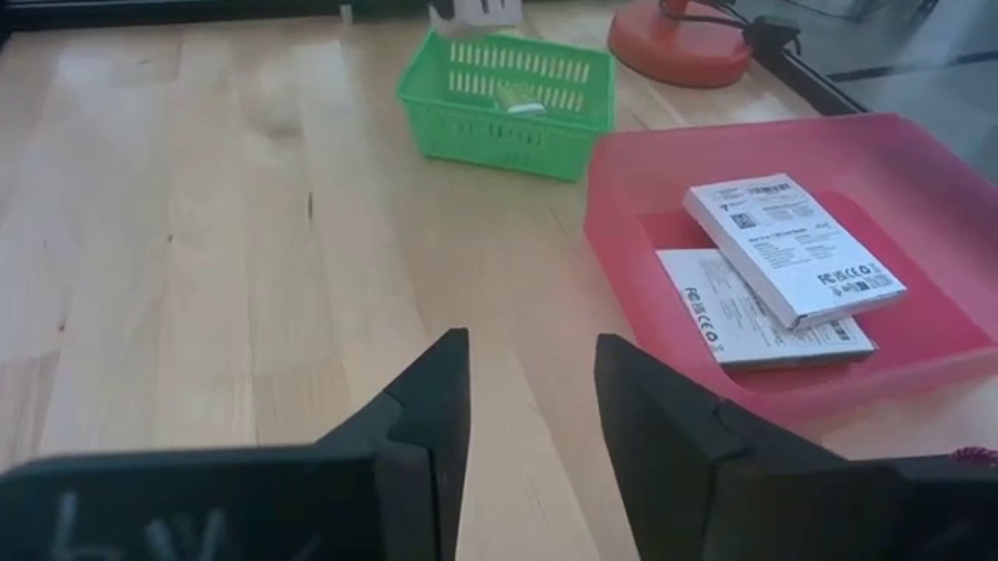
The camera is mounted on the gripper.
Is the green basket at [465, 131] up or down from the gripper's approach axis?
up

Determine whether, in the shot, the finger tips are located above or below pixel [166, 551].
above

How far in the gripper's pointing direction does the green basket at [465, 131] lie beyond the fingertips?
11.1 inches

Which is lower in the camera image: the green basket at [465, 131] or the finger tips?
the finger tips

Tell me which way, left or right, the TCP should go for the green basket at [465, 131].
left

